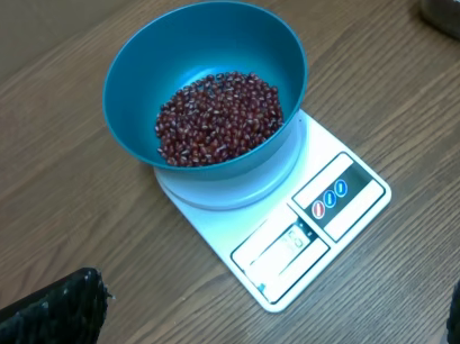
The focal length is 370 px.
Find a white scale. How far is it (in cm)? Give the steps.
Pixel: (278, 217)
Opposite edges: (211, 247), (327, 132)
Size in the image = sqrt((327 - 211)^2 + (247 - 132)^2) = 163 px
Actual size ≈ 15.0 cm
Depth = focal length * actual size / size in the image = 370 * 15.0 / 163 = 34.0 cm
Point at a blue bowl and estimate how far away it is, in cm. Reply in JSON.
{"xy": [218, 36], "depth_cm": 35.4}
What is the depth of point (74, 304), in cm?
8.2
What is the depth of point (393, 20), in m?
0.440
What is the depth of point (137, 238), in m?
0.347
